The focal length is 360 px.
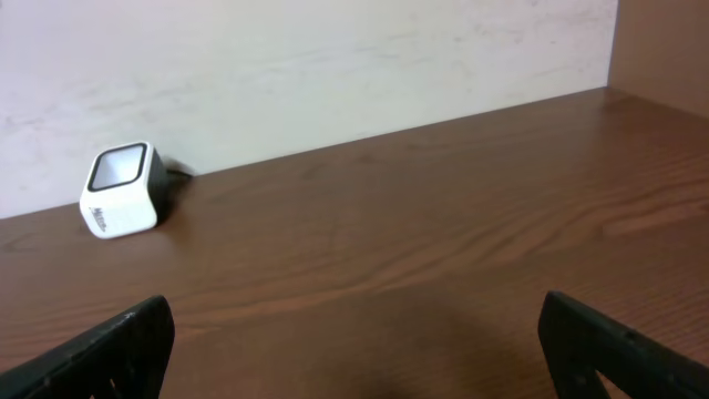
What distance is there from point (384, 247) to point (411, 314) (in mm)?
88

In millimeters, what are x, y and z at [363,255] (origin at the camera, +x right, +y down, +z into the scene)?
(13, 57, 358)

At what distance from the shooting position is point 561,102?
0.594 m

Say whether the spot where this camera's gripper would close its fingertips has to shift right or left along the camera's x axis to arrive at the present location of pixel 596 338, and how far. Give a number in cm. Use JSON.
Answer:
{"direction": "right", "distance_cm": 5.2}

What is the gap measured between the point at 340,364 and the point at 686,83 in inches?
23.61

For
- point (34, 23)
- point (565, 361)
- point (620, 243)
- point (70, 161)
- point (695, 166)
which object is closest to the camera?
point (565, 361)

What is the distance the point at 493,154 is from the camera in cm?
48.5

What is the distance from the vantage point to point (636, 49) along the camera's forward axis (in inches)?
21.70

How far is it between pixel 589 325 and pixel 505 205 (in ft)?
1.083

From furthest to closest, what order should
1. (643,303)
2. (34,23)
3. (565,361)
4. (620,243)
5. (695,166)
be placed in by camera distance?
(34,23) → (695,166) → (620,243) → (643,303) → (565,361)

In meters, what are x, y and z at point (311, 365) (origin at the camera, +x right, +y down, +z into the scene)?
(-0.029, 0.123, 0.264)

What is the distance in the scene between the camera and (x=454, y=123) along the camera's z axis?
1.945 feet

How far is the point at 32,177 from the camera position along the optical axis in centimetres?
56.2

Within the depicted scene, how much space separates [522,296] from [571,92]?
0.481 m

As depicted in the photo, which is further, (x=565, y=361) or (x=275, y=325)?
(x=275, y=325)

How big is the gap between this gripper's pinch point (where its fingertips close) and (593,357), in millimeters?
55

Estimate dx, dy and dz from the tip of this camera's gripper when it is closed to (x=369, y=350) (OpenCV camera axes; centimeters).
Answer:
(1.4, 7.8, 17.1)

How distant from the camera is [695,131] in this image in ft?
1.479

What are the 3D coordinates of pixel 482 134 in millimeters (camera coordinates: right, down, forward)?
(199, -96, 543)

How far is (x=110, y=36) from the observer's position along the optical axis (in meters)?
0.478

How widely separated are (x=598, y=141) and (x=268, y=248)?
1.449 feet

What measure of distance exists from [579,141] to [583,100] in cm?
15.9

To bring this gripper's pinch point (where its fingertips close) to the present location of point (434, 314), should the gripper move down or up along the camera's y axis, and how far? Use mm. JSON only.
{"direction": "down", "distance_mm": 57}

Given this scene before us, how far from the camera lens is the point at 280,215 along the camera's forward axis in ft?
1.472

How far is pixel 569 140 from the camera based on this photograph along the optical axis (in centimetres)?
48.4

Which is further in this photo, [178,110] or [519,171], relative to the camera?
[178,110]

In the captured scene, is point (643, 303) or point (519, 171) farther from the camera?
point (519, 171)
